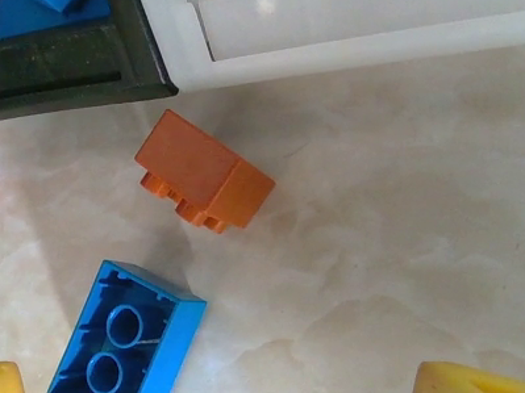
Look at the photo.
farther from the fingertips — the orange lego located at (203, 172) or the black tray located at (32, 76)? black tray
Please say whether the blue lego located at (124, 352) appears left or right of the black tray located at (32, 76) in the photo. right
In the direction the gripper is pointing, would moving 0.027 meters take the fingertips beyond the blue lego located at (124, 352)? no
